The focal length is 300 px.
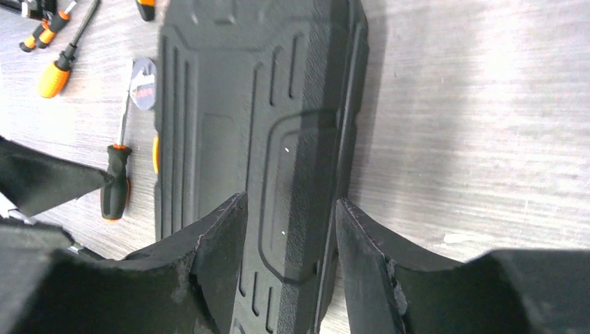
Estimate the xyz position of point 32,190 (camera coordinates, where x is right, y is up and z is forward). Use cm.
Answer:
(-21.3, -1.8, 24.0)

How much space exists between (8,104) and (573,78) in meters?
0.83

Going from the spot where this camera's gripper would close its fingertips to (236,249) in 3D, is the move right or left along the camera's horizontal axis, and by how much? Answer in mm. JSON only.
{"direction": "left", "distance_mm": 21}

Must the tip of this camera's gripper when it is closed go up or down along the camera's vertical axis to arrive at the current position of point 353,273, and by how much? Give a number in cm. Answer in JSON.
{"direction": "down", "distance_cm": 1.8}

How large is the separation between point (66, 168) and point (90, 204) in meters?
0.25

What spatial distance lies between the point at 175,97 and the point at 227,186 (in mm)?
75

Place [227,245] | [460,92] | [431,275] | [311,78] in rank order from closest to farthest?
1. [431,275]
2. [227,245]
3. [311,78]
4. [460,92]

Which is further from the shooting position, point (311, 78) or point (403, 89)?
point (403, 89)

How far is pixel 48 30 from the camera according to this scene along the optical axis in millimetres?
424

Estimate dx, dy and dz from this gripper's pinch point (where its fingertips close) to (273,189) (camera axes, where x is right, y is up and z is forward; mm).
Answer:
(-9, 5, 13)

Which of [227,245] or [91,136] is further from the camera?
[91,136]

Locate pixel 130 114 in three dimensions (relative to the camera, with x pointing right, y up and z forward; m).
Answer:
(-0.198, 0.064, 0.356)

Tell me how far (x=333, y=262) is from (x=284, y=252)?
0.04m

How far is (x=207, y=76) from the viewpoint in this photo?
6.81 inches

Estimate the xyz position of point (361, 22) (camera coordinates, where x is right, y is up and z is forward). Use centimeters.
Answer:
(3.5, 7.8, 16.1)

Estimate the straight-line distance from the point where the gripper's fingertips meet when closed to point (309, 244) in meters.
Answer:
0.03

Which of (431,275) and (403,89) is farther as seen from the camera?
(403,89)

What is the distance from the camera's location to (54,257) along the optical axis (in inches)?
1.36

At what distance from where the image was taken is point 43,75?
16.48 inches

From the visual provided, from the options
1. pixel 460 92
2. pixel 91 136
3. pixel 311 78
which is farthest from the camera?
pixel 91 136

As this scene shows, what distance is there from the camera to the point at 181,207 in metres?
0.21

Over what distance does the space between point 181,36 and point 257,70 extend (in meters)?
0.07

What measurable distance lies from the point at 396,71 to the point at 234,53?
3.93 inches

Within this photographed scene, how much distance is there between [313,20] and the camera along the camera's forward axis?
145 mm

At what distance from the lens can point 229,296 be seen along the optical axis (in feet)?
0.36

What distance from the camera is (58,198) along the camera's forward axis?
0.813 feet

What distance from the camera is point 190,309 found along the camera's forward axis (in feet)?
0.23
